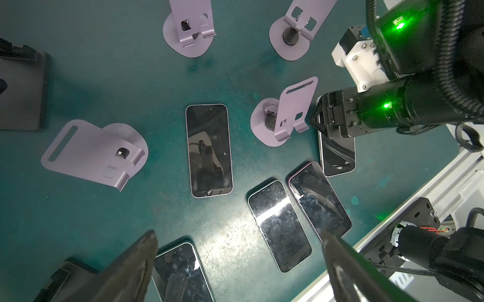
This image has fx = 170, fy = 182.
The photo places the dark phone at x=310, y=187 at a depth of 0.318 meters.
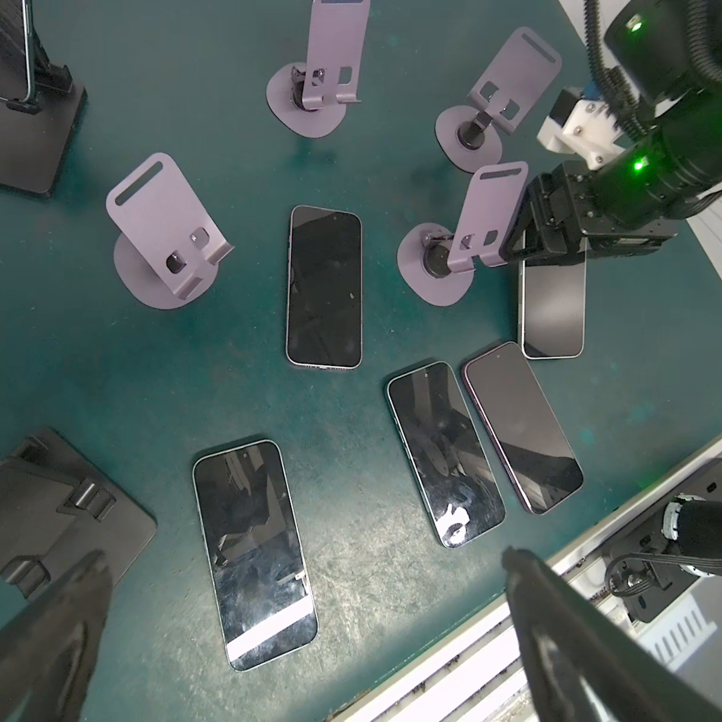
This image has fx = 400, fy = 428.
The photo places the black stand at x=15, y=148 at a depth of 0.344 meters.
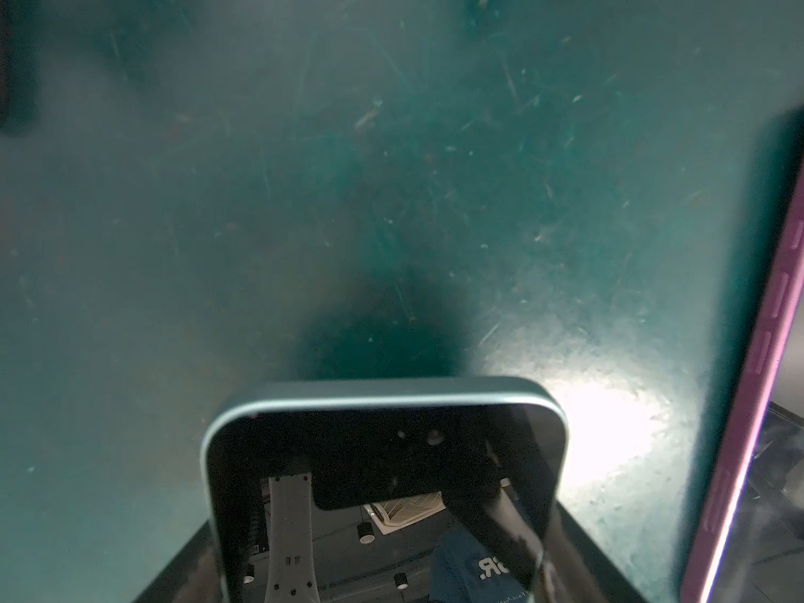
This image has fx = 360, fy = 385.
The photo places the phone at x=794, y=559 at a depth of 0.104 meters.
